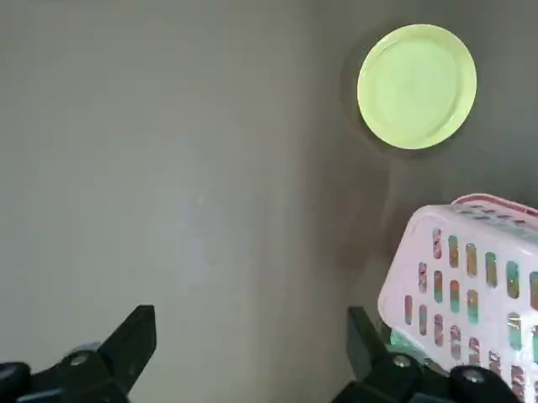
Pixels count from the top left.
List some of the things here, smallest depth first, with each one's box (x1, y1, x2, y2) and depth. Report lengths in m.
pink plastic basket: [378, 194, 538, 402]; 0.307 m
light green plate: [357, 24, 477, 149]; 0.516 m

